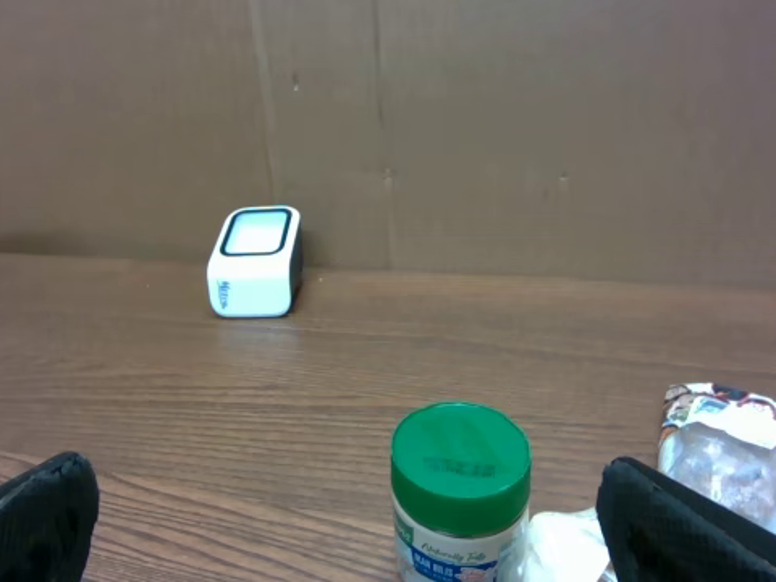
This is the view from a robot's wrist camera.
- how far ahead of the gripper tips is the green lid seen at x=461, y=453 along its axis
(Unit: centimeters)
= 11.6
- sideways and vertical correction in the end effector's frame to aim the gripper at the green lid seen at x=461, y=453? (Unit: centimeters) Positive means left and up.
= [-5.0, -9.8]
